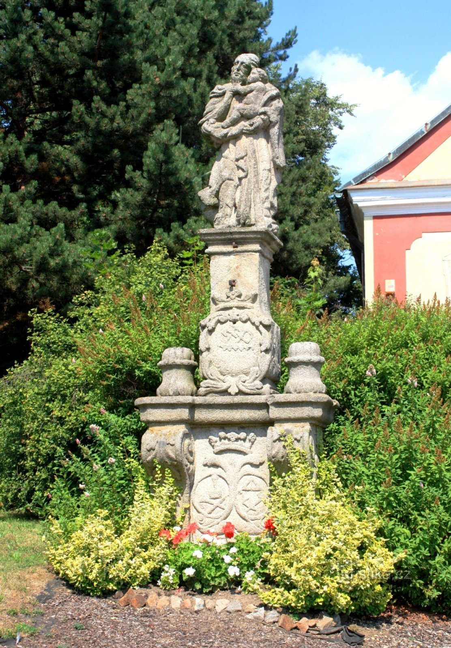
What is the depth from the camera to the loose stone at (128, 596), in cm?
568.4
